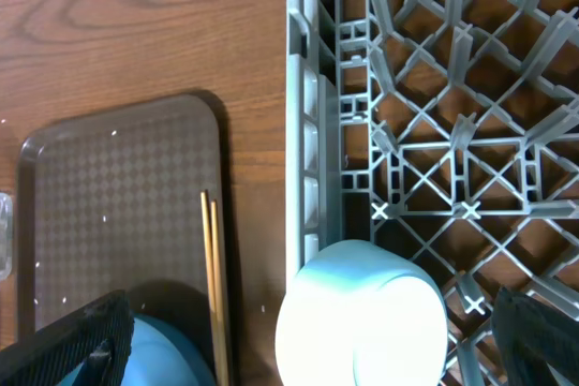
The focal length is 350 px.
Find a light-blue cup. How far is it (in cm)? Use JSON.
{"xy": [362, 327], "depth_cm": 18.7}
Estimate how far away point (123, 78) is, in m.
0.409
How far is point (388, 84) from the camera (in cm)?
27.6
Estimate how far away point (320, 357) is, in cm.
18.9
